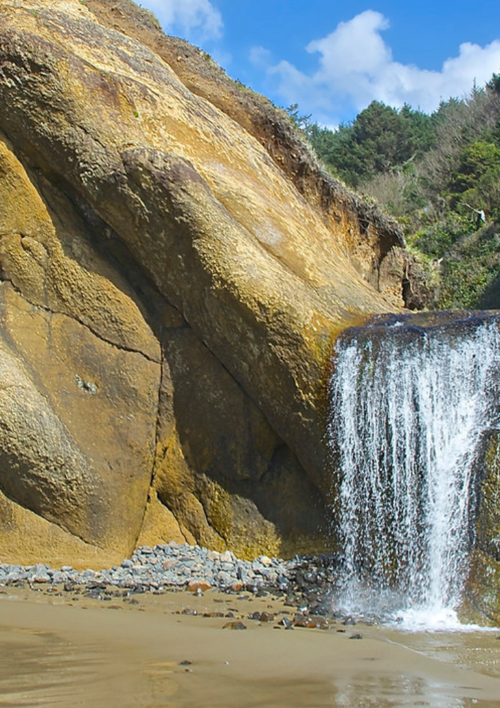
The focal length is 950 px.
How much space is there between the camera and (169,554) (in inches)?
383

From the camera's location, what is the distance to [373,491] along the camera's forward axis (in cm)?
937

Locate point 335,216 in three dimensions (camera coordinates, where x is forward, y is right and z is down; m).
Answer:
(14.59, 1.31, -2.13)

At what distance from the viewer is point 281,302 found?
990cm

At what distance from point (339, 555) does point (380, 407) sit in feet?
4.88

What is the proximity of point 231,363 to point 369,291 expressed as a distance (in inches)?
110

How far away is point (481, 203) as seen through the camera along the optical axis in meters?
35.7

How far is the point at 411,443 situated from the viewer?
936 cm

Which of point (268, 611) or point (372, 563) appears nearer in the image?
point (268, 611)

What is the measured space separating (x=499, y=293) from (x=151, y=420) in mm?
20164

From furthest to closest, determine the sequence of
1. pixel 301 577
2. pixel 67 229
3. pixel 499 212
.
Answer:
pixel 499 212 > pixel 67 229 > pixel 301 577

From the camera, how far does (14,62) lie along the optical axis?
1041cm

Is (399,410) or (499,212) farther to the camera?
(499,212)

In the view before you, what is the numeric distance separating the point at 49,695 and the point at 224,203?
25.0 ft

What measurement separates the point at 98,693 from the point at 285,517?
6250 mm

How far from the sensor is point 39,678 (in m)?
4.06

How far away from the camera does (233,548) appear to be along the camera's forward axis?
1004 centimetres

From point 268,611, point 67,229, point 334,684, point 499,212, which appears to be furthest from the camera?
point 499,212

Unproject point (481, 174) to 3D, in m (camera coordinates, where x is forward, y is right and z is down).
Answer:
(37.69, 9.14, -7.14)

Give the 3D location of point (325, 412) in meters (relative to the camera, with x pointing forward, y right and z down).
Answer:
(9.70, 0.76, 0.58)

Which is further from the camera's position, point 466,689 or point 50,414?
point 50,414

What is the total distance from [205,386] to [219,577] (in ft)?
7.72

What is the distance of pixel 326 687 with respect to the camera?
443cm
